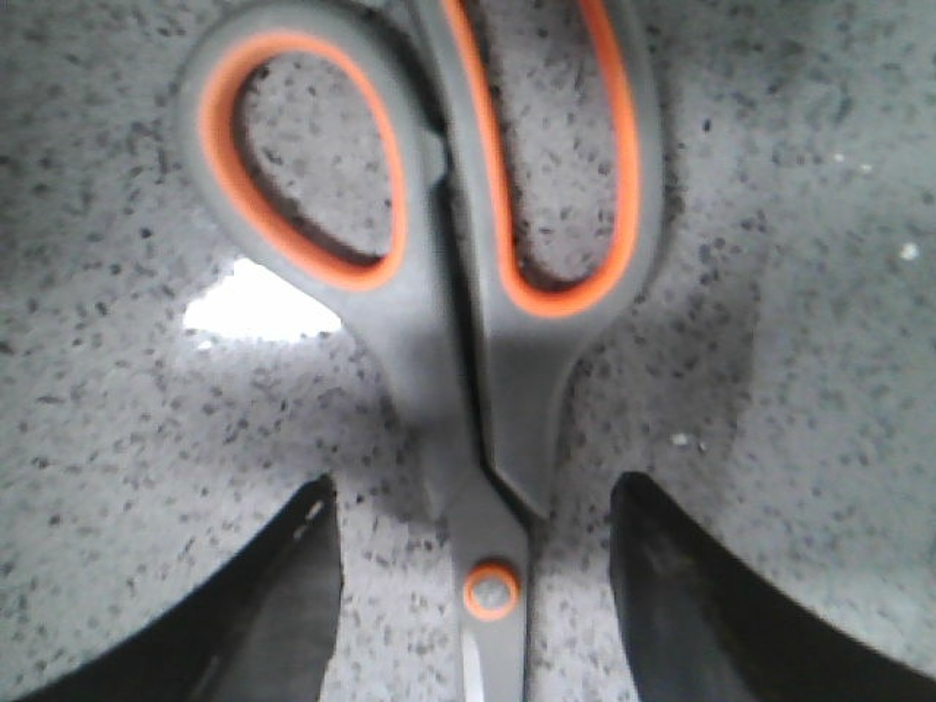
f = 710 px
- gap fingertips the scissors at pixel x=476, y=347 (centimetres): 3
